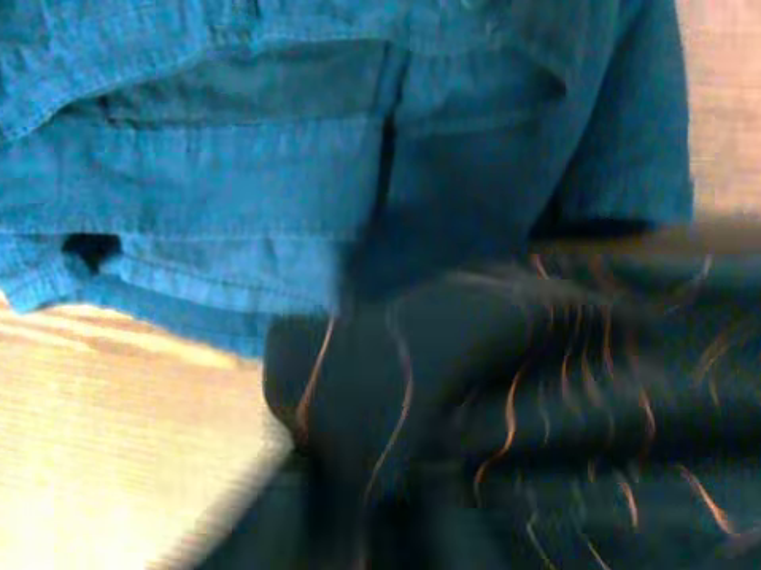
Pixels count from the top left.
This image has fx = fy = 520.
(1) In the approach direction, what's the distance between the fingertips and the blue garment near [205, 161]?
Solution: About 11.5 centimetres.
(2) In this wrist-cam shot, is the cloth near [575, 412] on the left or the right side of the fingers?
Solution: Right, judging by the image.
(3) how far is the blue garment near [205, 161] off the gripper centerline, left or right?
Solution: 5.6 centimetres to the left, more or less.
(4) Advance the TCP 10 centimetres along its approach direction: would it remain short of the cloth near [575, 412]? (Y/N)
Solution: N
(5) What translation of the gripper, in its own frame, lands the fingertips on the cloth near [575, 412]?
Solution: The gripper should go 7.5 centimetres to the right, 4.7 centimetres down and 7.3 centimetres forward.
